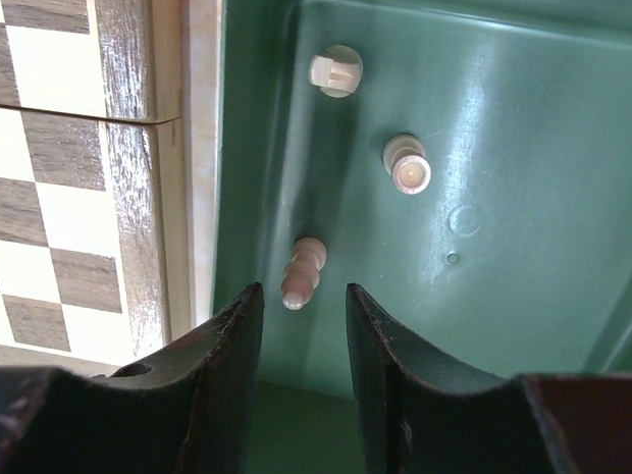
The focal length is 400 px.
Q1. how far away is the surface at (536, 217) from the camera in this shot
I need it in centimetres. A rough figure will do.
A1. 17 centimetres.

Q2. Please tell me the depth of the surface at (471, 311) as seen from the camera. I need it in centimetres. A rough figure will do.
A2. 19 centimetres.

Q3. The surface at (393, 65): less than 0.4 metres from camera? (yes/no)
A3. Yes.

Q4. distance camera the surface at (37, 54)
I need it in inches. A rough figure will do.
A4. 5 inches.

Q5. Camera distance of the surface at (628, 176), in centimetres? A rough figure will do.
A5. 16 centimetres.

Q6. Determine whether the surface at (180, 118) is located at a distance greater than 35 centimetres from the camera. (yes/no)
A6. No.

